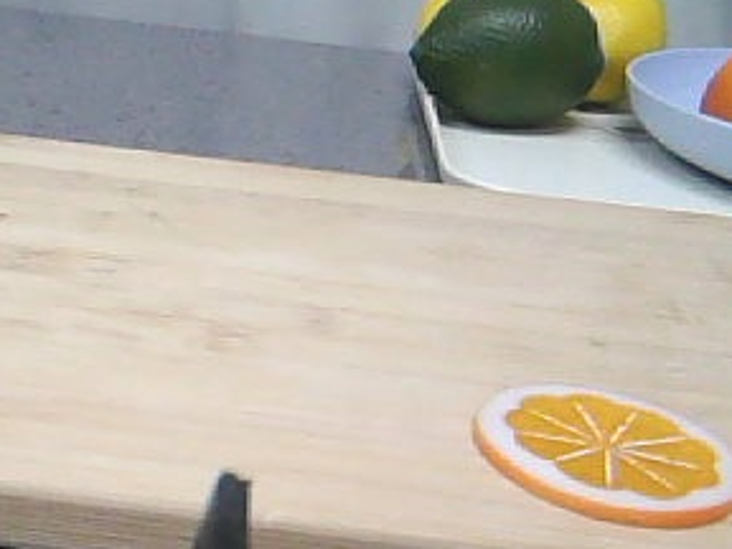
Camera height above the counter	15.2 cm
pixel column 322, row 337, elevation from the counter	1.5 cm
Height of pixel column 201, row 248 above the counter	1.6 cm
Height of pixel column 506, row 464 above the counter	1.8 cm
